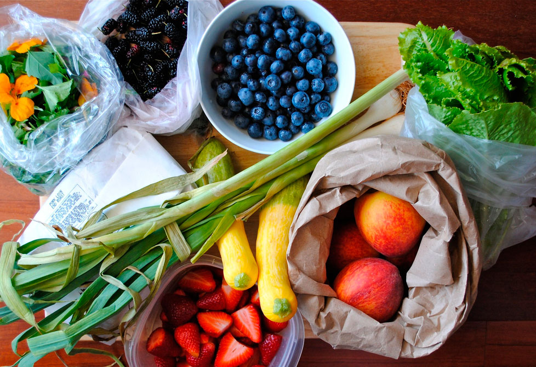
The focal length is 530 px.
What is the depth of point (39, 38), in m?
0.54
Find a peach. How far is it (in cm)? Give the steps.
Location: (388, 223)
Edge pixels: (355, 200), (416, 243)
Size in the image = sqrt((416 - 355)^2 + (243 - 200)^2) = 75 px
True size: about 6.8 cm
Depth = focal length * true size / size in the image = 530 * 6.8 / 75 = 48.1 cm
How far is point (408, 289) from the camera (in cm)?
51.9
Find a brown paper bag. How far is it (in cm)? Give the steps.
Location: (429, 267)
Edge pixels: (380, 137), (397, 357)
Size in the image = sqrt((397 - 380)^2 + (357 - 137)^2) = 221 px
True size: about 20.1 cm
Depth = focal length * true size / size in the image = 530 * 20.1 / 221 = 48.2 cm
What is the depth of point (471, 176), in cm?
50.2
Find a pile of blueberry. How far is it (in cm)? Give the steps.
Location: (274, 74)
Edge pixels: (273, 8), (275, 137)
Size in the image = sqrt((275 - 273)^2 + (137 - 8)^2) = 129 px
True size: about 13.2 cm
Depth = focal length * true size / size in the image = 530 * 13.2 / 129 = 54.2 cm
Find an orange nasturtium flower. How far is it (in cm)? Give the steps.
Location: (24, 45)
Edge pixels: (7, 49), (44, 41)
Size in the image = sqrt((44 - 7)^2 + (49 - 41)^2) = 38 px
True size: about 3.7 cm
Depth = focal length * true size / size in the image = 530 * 3.7 / 38 = 51.6 cm
